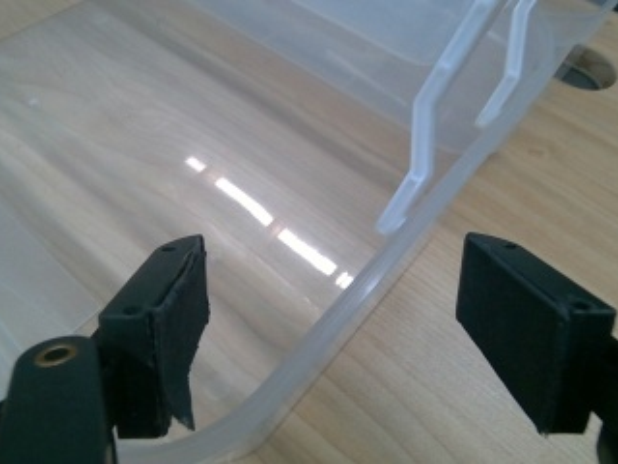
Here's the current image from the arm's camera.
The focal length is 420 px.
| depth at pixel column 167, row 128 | 24.7 cm. |
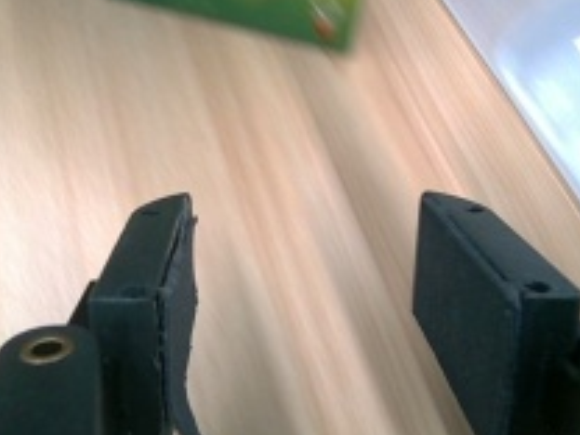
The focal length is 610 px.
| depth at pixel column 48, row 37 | 17.6 cm. |
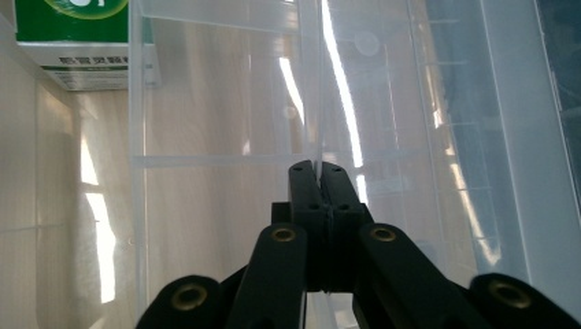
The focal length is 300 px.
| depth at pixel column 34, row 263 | 22.8 cm. |
